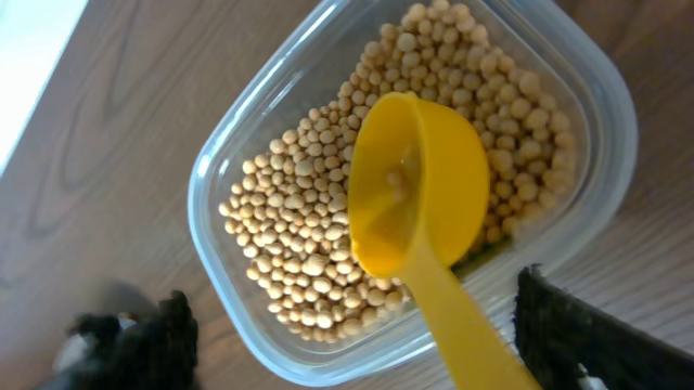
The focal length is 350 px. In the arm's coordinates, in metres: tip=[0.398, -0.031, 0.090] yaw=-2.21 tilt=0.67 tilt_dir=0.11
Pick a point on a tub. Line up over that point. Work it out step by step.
Tub: pixel (217, 184)
Where the gripper would land: (401, 287)
Error right in the picture ≈ -0.084 m
Error up in the picture ≈ 0.041 m
Picture right, in the arm's axes = (cos(yaw), sin(yaw)) = (cos(-2.21), sin(-2.21)) = (-0.597, -0.803)
Picture up, in the arm's axes = (-sin(yaw), cos(yaw)) = (0.803, -0.597)
Move = error right × picture right + error up × picture up = -0.084 × (-0.597, -0.803) + 0.041 × (0.803, -0.597) = (0.083, 0.043) m
Target = tip + move = (0.398, -0.031) + (0.083, 0.043) = (0.481, 0.012) m
Distance to move = √(0.083² + 0.043²) = 0.093 m
Lined up before the move (within 0.02 m)? 0.093 ≥ 0.02, so no
